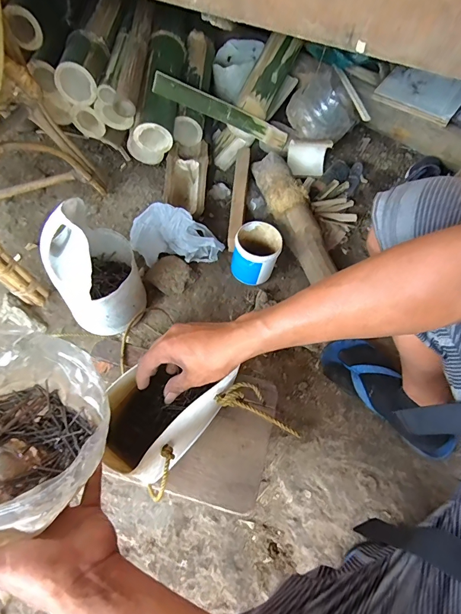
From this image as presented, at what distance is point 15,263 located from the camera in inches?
26.93

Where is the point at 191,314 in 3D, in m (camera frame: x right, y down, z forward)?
(-0.080, 0.017, 0.754)

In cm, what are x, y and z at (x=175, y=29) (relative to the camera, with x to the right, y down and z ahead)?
(-14.8, -74.6, 97.7)

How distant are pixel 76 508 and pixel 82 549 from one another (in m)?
0.066

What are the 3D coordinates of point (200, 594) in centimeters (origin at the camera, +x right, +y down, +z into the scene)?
(-4.5, 43.5, 55.2)

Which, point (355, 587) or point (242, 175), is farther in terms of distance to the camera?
point (242, 175)

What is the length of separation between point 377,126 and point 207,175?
53.2 centimetres

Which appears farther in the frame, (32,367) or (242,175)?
(242,175)

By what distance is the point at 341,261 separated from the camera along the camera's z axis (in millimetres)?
883

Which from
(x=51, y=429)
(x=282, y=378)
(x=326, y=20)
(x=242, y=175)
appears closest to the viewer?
(x=51, y=429)

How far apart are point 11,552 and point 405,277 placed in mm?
378

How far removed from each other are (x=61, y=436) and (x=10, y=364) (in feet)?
0.304

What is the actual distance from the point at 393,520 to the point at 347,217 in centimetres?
67.1

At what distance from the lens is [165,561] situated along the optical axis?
0.568 m

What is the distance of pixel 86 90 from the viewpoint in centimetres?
84.9

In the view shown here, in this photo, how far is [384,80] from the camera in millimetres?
1008

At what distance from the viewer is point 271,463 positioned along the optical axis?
0.673 meters

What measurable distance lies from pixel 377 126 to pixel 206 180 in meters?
0.546

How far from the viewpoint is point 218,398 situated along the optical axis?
0.468 meters

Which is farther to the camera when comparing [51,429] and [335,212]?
[335,212]

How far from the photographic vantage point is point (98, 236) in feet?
2.330

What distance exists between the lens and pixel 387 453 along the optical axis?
2.150ft

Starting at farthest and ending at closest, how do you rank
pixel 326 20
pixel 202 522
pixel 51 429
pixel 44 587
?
pixel 202 522 > pixel 326 20 > pixel 51 429 > pixel 44 587
